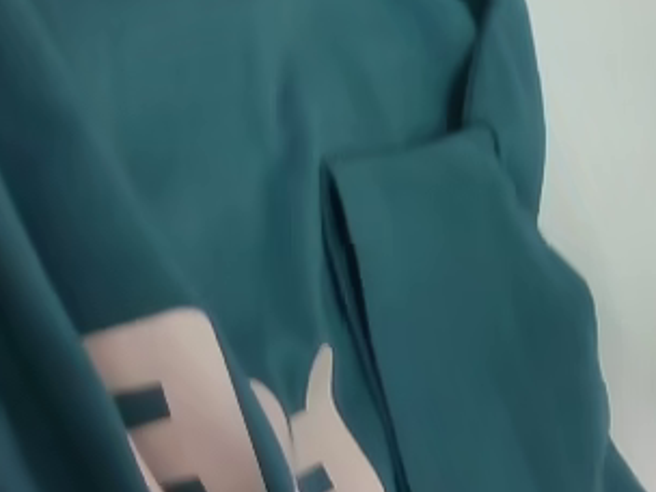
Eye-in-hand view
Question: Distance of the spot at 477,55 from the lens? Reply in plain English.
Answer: The depth of the spot at 477,55 is 16.7 inches.

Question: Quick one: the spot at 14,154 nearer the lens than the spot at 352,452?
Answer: Yes.

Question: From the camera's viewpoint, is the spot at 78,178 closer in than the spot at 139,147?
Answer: Yes.

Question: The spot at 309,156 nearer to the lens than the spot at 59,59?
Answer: No.

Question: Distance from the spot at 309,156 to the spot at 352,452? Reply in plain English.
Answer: The straight-line distance between the spot at 352,452 and the spot at 309,156 is 3.1 inches.

